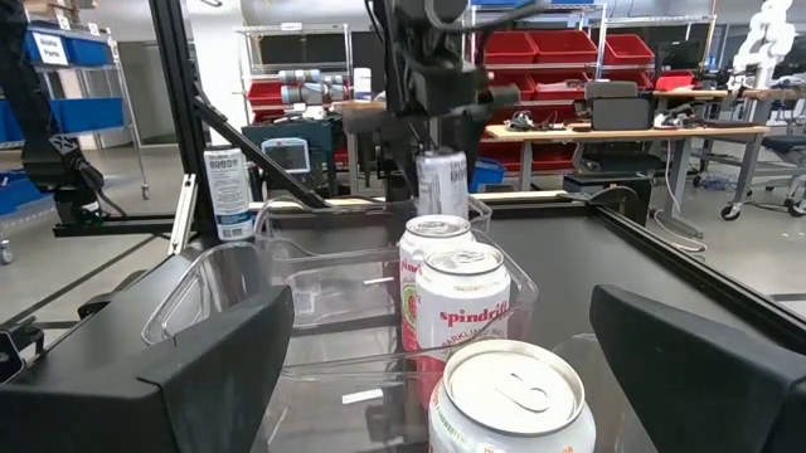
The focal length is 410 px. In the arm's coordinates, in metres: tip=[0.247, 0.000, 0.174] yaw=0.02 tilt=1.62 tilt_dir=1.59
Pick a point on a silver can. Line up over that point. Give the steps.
Silver can: at (441, 167)
Going straight down, the gripper lands: below the image
Gap right in the image ≈ 0.026 m
Gap up in the image ≈ 0.312 m
Image right, in the arm's axes = (cos(yaw), sin(yaw)) = (cos(0.02), sin(0.02)) = (1.000, 0.020)
Image up, in the arm's axes = (-sin(yaw), cos(yaw)) = (-0.020, 1.000)
Move = gap right × image right + gap up × image up = 0.026 × (1.000, 0.020) + 0.312 × (-0.020, 1.000) = (0.020, 0.313) m
New position = tip + move = (0.247, 0.000) + (0.020, 0.313) = (0.267, 0.313) m
Distance to move = √(0.020² + 0.313²) = 0.314 m
Lined up before moving (within 0.02 m)? 0.314 ≥ 0.02, so no
